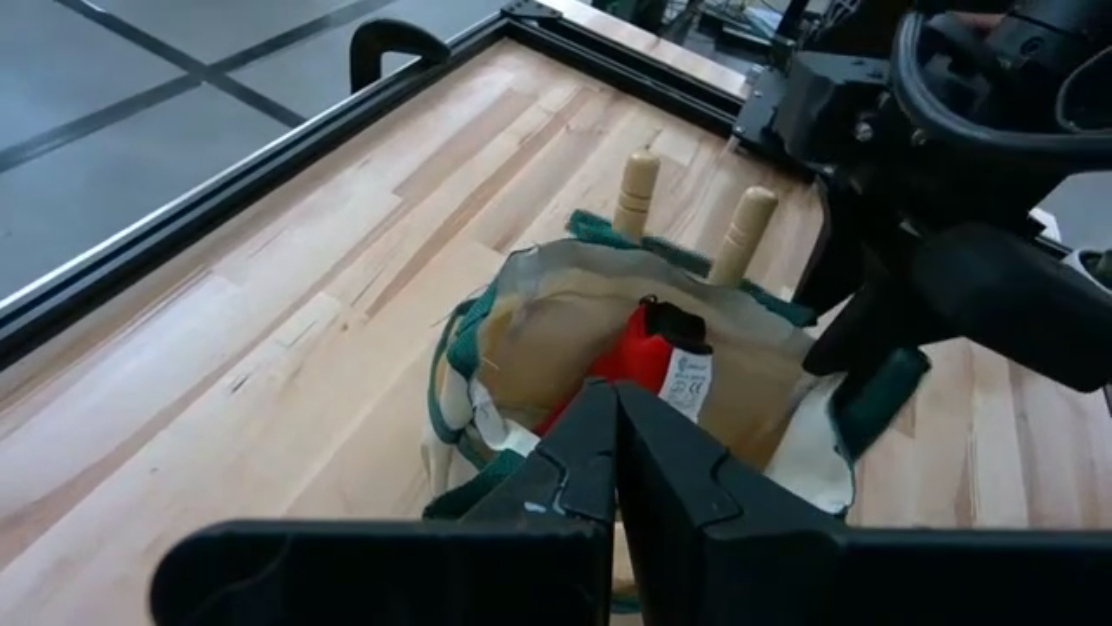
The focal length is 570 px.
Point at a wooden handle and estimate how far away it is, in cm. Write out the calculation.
Pixel: (758, 202)
Opposite edges: (720, 284), (765, 187)
Size in pixels = √((765 - 720)² + (284 - 187)²) = 107 px
Real size ≈ 5.0 cm
Depth = focal length · real size / size in pixels = 570 · 5.0 / 107 = 26.6 cm
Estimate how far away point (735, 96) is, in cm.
72.5
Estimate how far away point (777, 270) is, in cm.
54.4
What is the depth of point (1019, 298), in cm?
16.9
